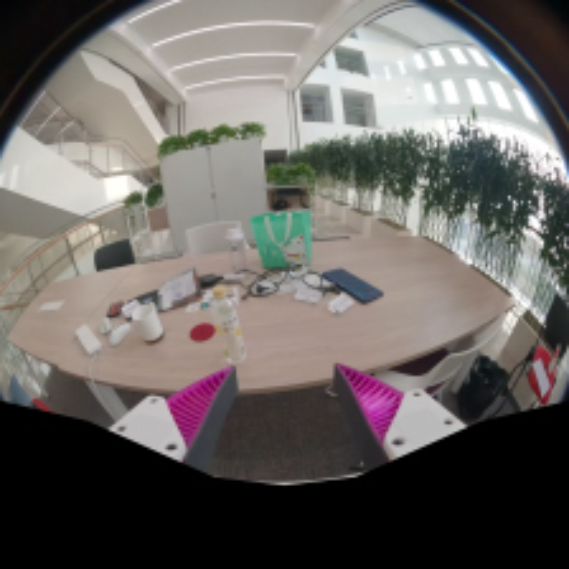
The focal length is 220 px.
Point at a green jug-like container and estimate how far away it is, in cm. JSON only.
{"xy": [280, 240], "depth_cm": 100.5}
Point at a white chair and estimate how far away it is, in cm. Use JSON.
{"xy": [448, 372], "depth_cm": 38.9}
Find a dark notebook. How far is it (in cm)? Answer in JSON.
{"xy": [354, 285], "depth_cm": 86.5}
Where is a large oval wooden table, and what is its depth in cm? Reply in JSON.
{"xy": [280, 344], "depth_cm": 62.6}
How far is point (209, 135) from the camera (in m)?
2.68
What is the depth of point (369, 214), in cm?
364.9
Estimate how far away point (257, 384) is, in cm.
49.9
